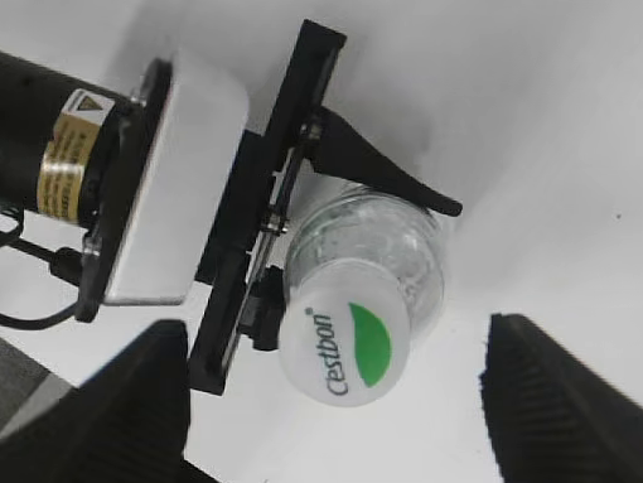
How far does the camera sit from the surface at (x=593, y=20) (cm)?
29.3 cm or so.
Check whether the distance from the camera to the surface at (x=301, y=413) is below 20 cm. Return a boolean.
False
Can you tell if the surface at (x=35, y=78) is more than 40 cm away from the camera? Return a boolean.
False
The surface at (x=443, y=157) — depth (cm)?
31.5 cm.
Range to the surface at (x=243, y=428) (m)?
Depth: 0.352 m.
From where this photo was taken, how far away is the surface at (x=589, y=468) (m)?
Maybe 0.076 m.
